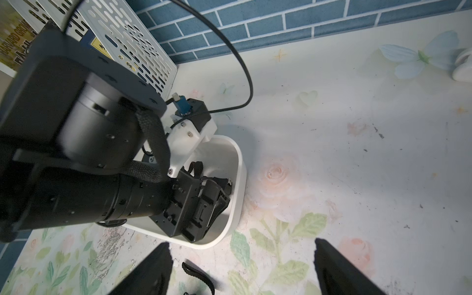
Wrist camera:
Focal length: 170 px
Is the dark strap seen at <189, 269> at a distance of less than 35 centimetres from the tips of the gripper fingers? yes
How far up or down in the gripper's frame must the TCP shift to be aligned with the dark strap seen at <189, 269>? down by 20.7 centimetres
